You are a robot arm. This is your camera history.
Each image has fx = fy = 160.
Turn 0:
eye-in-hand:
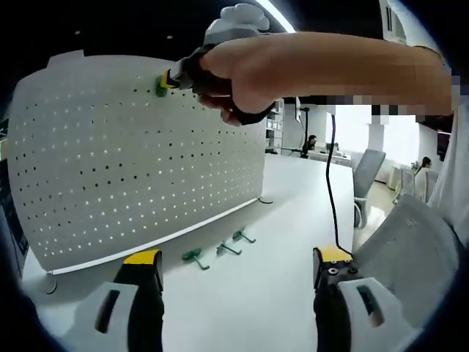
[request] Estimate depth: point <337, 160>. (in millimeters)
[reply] 2859 millimetres.
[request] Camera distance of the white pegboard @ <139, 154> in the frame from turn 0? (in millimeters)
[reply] 232 millimetres.
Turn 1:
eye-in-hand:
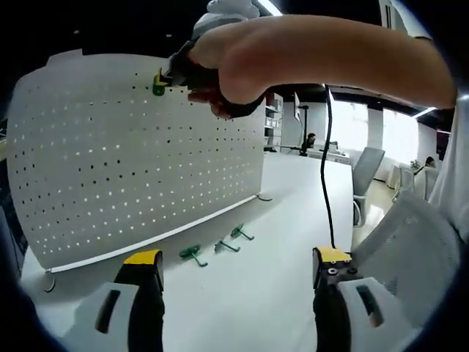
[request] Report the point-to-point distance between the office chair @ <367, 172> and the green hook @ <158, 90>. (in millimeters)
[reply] 1243 millimetres.
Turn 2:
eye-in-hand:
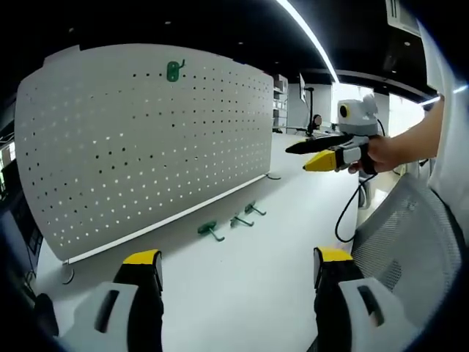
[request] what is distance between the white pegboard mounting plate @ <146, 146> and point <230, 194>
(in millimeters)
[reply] 273 millimetres.
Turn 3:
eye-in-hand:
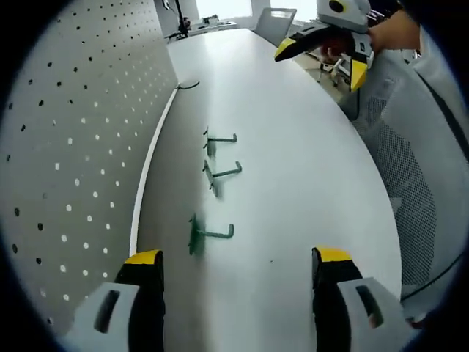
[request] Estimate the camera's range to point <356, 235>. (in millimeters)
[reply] 132 millimetres.
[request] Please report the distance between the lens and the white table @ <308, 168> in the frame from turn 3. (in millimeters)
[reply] 181 millimetres.
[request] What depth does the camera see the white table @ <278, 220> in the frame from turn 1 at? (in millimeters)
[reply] 404 millimetres.
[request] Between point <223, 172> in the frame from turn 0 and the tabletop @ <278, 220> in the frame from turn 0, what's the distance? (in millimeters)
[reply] 204 millimetres.
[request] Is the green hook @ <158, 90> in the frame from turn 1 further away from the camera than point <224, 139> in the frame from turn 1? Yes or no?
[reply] No.
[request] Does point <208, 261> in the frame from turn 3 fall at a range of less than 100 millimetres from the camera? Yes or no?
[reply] No.
